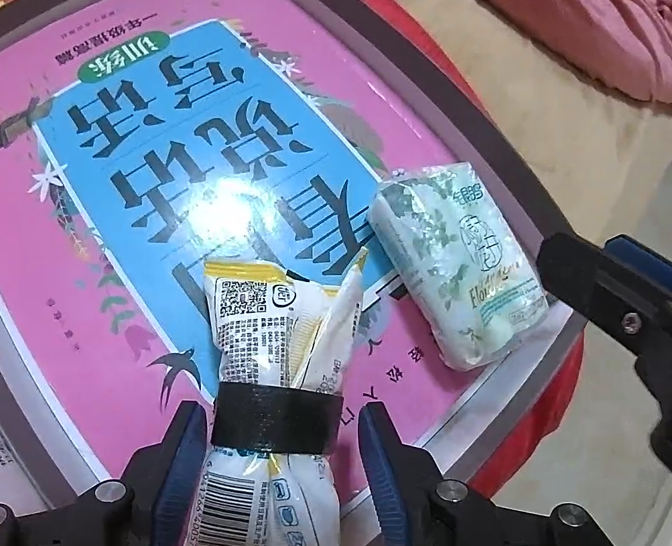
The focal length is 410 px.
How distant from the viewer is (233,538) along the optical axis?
0.323 feet

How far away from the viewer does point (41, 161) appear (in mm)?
144

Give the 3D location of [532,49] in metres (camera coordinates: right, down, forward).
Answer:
(0.170, -0.188, 0.284)

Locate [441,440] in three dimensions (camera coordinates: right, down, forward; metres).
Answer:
(0.043, 0.064, 0.149)

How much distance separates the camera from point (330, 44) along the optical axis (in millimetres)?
205

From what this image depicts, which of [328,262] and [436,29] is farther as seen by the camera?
[436,29]

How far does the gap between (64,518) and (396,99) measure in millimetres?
220

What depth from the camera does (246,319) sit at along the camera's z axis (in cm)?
12.5

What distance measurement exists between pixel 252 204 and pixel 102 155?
70 millimetres

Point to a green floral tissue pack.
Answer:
[455, 275]

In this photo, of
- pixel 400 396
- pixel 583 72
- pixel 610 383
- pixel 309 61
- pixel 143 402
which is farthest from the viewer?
pixel 610 383

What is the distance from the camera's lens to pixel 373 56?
0.660 feet

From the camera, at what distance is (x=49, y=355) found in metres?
0.125

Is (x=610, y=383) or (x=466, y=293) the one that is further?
(x=610, y=383)

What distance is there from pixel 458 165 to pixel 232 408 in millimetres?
133

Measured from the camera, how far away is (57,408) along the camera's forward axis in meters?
0.120

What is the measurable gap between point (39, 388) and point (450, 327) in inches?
6.09

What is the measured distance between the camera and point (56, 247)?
13.7 cm
